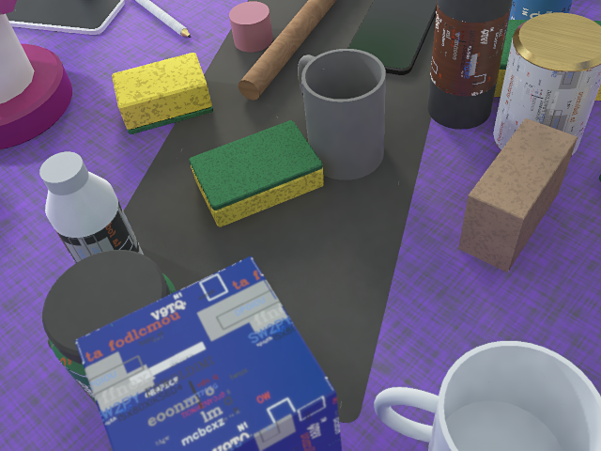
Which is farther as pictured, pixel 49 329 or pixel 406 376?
pixel 406 376

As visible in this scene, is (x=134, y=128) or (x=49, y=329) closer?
(x=49, y=329)

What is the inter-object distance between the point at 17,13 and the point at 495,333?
67.8 cm

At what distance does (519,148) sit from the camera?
1.589 ft

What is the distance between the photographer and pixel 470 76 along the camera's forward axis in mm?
549

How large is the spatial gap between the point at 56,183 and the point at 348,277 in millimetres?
228

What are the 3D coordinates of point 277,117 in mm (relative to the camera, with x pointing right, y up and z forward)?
(-23, 107, 630)

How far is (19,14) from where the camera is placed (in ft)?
2.56

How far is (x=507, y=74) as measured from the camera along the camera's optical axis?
0.52 metres

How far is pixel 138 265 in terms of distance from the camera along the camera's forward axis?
0.38 metres

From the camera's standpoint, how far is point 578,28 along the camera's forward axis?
500 millimetres

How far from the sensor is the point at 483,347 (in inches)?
14.48

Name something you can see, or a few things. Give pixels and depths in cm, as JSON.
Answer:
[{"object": "sponge", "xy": [161, 93], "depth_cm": 61.1}, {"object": "mug", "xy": [346, 121], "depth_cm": 51.5}, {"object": "can", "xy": [552, 74], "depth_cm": 48.2}, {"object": "box", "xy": [516, 194], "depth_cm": 45.7}]

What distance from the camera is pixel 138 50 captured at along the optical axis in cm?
72.4

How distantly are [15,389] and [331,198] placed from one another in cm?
29.3

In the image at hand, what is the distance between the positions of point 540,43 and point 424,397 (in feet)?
0.97

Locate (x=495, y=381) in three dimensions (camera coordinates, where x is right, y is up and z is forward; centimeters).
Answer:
(12.4, -9.9, 40.4)

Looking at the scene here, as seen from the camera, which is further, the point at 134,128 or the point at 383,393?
the point at 134,128
